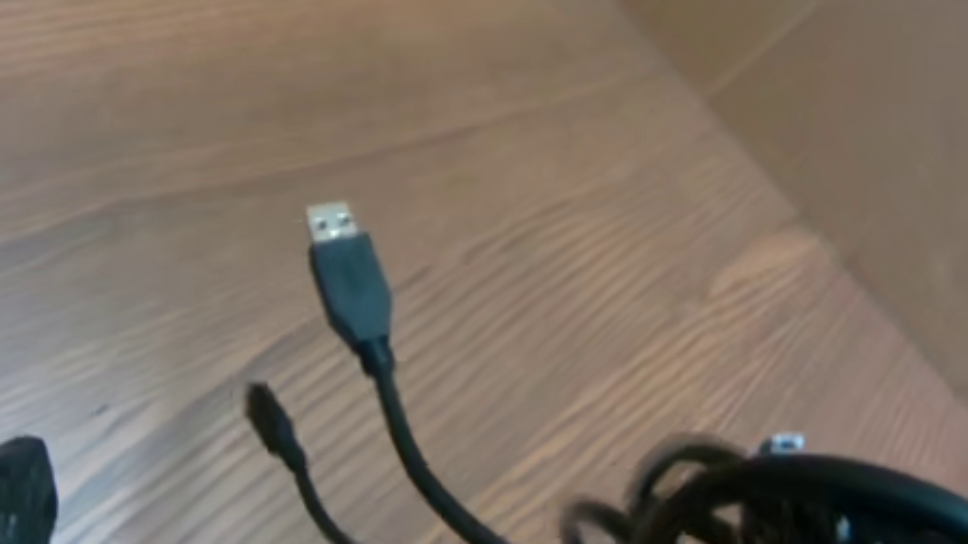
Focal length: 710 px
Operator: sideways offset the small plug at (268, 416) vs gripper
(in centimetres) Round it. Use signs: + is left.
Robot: +7
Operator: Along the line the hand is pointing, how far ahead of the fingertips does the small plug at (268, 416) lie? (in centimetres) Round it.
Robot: 19
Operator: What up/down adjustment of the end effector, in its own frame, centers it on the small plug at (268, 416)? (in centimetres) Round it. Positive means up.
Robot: -16
